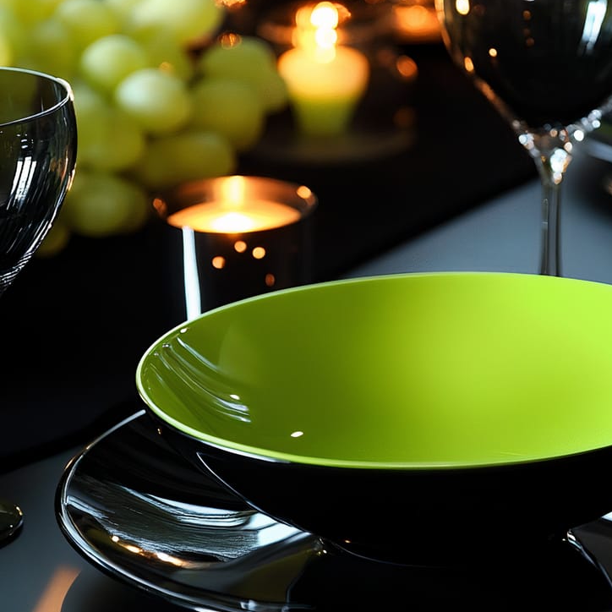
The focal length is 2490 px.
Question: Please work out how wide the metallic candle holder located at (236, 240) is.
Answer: about 0.06m

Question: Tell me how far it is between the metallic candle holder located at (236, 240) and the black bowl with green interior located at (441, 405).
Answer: about 0.16m

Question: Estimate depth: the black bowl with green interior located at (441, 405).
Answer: about 0.88m

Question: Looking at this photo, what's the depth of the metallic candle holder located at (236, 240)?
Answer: about 1.01m

